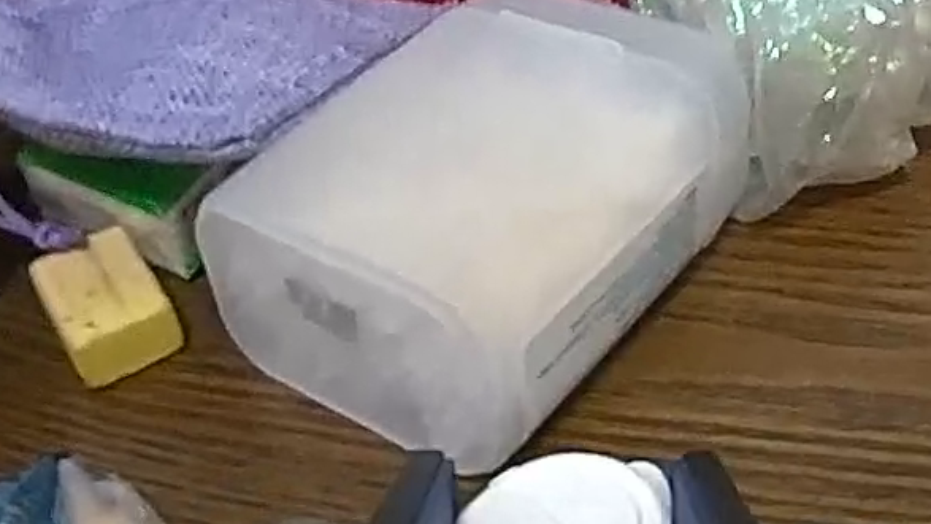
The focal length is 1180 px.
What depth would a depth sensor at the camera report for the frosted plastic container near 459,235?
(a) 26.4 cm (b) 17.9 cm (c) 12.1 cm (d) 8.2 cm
(b)

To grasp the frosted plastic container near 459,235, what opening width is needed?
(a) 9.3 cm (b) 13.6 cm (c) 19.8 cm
(a)

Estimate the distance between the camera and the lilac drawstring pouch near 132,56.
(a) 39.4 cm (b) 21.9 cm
(b)

